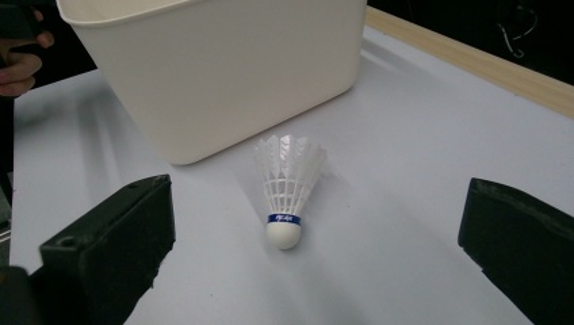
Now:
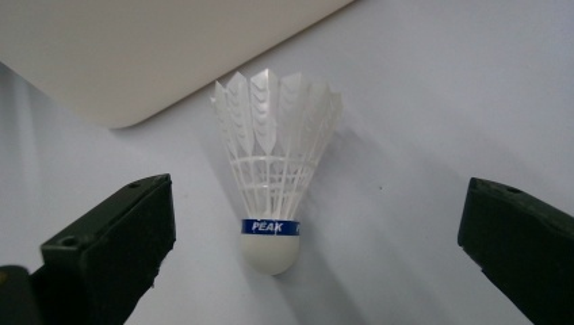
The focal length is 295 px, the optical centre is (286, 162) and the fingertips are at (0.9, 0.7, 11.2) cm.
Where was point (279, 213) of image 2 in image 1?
[291, 211]
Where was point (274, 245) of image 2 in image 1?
[287, 228]
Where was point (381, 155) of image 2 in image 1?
[349, 187]
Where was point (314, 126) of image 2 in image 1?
[312, 165]
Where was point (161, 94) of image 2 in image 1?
[215, 144]
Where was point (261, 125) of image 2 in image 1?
[284, 162]
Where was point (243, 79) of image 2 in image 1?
[276, 138]
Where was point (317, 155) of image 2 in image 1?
[312, 182]
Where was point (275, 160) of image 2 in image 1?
[290, 181]
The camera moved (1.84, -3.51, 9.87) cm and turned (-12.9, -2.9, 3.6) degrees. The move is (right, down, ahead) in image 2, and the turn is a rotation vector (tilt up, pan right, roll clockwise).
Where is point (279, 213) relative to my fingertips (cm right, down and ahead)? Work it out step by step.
In image 1: (291, 211)
Lens distortion: small
Corrected for the turn = (291, 211) rotated by (12.9, 2.9, -3.6) degrees = (307, 143)
Disparity in y = 143 - 213 = -70 px
Pixels from centre = 143 - 162 = -19 px
Depth = (focal length * move down - pixels from centre * move ahead) / disparity = (295 * (-3.51) - (-19) * 9.87) / (-70) = (-1035.45 - (-187.53)) / (-70) = -847.92 / (-70) = 12.1 cm
Right of the camera = (x - centre x) * depth / focal length = (279 - 286) * 12.1 / 295 = -0.3 cm
Down from the camera = (y - centre y) * depth / focal length = (213 - 162) * 12.1 / 295 = 2.1 cm
Offset = (right, down, depth) - fingertips = (-0.3, 2.1, 12.1) - (0.9, 0.7, 11.2) = (-1.2, 1.4, 0.9) cm
Between the fingers? maybe
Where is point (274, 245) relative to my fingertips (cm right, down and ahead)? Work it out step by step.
In image 1: (287, 228)
Lens distortion: small
Corrected for the turn = (287, 228) rotated by (12.9, 2.9, -3.6) degrees = (304, 160)
Disparity in y = 160 - 245 = -85 px
Pixels from centre = 160 - 162 = -2 px
Depth = (focal length * move down - pixels from centre * move ahead) / disparity = (295 * (-3.51) - (-2) * 9.87) / (-85) = (-1035.45 - (-19.74)) / (-85) = -1015.71 / (-85) = 11.9 cm
Right of the camera = (x - centre x) * depth / focal length = (274 - 286) * 11.9 / 295 = -0.5 cm
Down from the camera = (y - centre y) * depth / focal length = (245 - 162) * 11.9 / 295 = 3.3 cm
Offset = (right, down, depth) - fingertips = (-0.5, 3.3, 11.9) - (0.9, 0.7, 11.2) = (-1.4, 2.6, 0.7) cm
Between the fingers? no
